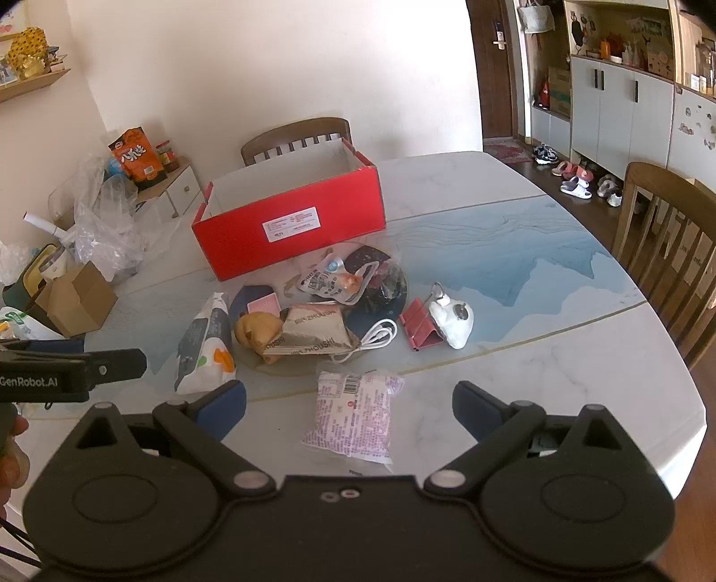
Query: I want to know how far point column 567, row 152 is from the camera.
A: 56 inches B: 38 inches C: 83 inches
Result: C
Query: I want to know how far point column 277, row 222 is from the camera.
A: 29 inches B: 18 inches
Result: B
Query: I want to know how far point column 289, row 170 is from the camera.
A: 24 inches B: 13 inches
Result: A
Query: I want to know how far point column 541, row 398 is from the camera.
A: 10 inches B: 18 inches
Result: A
